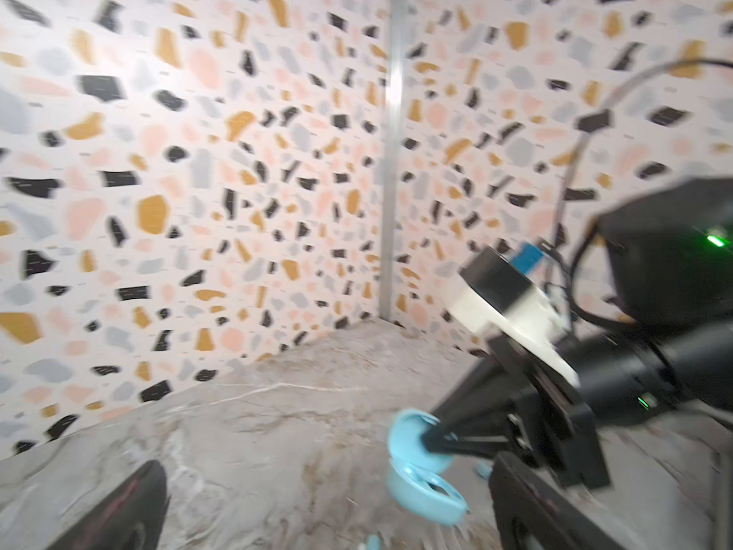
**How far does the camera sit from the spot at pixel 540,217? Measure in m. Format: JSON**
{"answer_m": 0.721}

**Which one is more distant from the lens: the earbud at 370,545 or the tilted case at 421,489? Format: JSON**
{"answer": "earbud"}

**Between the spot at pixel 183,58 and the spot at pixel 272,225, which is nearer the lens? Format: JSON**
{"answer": "spot at pixel 183,58"}

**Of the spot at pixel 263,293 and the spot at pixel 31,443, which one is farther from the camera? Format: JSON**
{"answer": "spot at pixel 263,293"}

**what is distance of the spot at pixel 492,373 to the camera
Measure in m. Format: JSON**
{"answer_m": 0.255}

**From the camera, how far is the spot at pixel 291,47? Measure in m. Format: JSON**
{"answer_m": 0.654}

